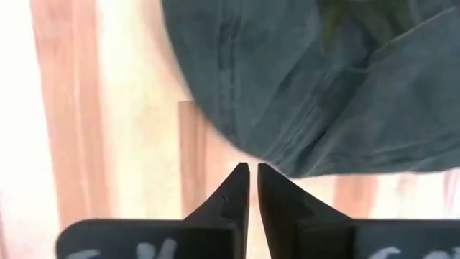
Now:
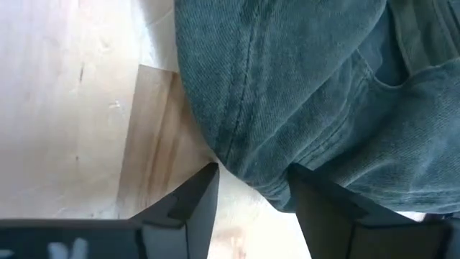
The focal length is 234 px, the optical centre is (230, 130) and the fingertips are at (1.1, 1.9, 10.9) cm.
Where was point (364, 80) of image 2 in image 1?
[334, 73]
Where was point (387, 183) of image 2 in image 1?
[355, 147]
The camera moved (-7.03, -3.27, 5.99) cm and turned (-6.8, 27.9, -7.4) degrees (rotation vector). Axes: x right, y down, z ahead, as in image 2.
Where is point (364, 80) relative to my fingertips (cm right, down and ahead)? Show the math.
In image 1: (334, 73)
Lens distortion: small
Corrected for the turn = (334, 73) rotated by (6.8, -27.9, 7.4) degrees = (223, 55)
Shift in x = 223 - 364 = -141 px
Pixels from centre = 223 - 230 = -7 px
Depth = (focal length × move right - pixels from centre × move ahead) / shift = (234 × (-7.03) - (-7) × 5.99) / (-141) = (-1645.02 - (-41.93)) / (-141) = -1603.09 / (-141) = 11.4 cm
Right of the camera = (x - centre x) × depth / focal length = (364 - 230) × 11.4 / 234 = 6.5 cm
Down from the camera = (y - centre y) × depth / focal length = (80 - 130) × 11.4 / 234 = -2.4 cm
From the fingertips = (right, down, depth) - fingertips = (6.5, -2.4, 11.4) - (1.1, 1.9, 10.9) = (5.4, -4.3, 0.5) cm
Between the fingers? no
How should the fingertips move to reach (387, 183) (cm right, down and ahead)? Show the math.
In image 1: (355, 147)
Lens distortion: small
Corrected for the turn = (355, 147) rotated by (6.8, -27.9, 7.4) degrees = (230, 126)
Shift in x = 230 - 387 = -157 px
Pixels from centre = 230 - 230 = 0 px
Depth = (focal length × move right - pixels from centre × move ahead) / shift = (234 × (-7.03) - 0 × 5.99) / (-157) = (-1645.02 - 0) / (-157) = -1645.02 / (-157) = 10.5 cm
Right of the camera = (x - centre x) × depth / focal length = (387 - 230) × 10.5 / 234 = 7.0 cm
Down from the camera = (y - centre y) × depth / focal length = (183 - 130) × 10.5 / 234 = 2.4 cm
From the fingertips = (right, down, depth) - fingertips = (7.0, 2.4, 10.5) - (1.1, 1.9, 10.9) = (5.9, 0.5, -0.4) cm
Between the fingers? no
